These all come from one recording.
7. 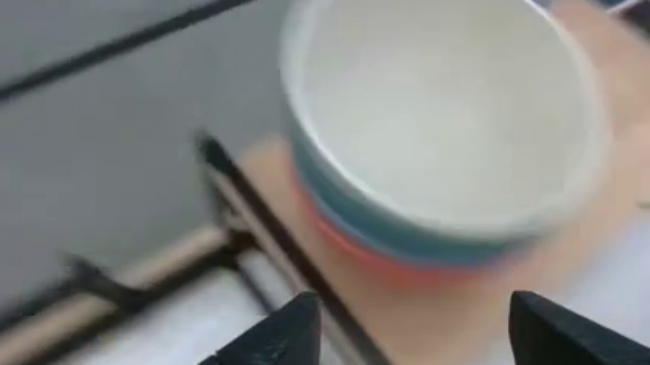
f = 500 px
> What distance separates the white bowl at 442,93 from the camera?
Roughly 25.6 cm.
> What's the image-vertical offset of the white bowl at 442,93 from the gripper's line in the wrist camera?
3.3 cm up.
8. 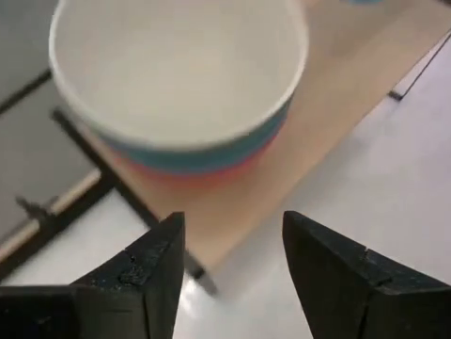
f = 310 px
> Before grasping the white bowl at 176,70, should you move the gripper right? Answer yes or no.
No.
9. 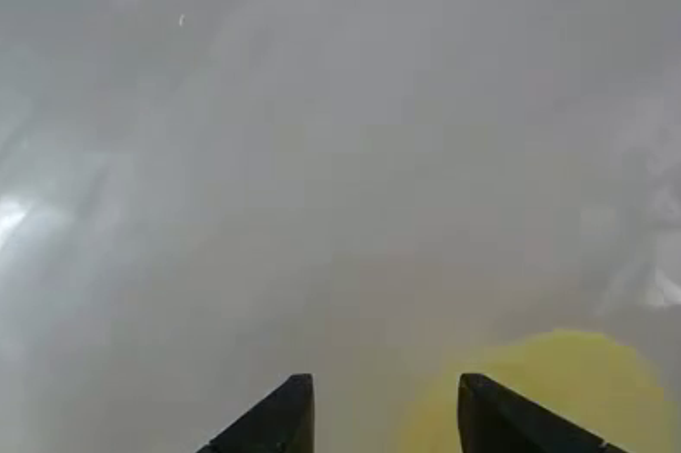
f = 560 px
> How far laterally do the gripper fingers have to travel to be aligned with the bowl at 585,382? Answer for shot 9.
11.3 cm right.
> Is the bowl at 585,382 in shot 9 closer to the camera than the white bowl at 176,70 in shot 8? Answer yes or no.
No.
